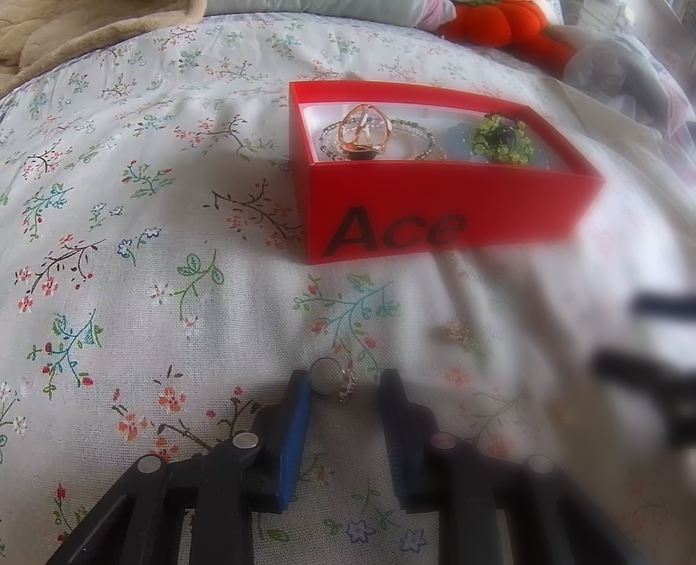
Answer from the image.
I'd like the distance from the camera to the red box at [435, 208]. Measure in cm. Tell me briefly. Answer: About 13.9 centimeters.
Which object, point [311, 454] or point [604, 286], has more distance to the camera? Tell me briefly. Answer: Point [604, 286] is farther.
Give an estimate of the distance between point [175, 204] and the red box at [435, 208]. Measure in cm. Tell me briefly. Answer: I'd say 13.6 centimeters.
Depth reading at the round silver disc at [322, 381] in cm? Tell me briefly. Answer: Approximately 11.8 centimeters.
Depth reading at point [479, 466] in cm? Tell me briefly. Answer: Roughly 6.4 centimeters.
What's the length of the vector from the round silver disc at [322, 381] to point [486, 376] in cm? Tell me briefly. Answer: roughly 7.3 centimeters
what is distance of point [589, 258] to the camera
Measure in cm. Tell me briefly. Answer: Somewhere near 18.5 centimeters.
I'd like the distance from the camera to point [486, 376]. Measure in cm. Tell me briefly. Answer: Around 12.9 centimeters.
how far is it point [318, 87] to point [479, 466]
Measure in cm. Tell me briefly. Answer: 19.5 centimeters or so.
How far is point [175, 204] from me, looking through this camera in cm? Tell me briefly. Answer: About 15.2 centimeters from the camera.
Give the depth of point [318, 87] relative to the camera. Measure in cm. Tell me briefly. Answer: It's 15.9 centimeters away.
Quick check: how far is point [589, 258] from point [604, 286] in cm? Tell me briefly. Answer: About 2.5 centimeters apart.
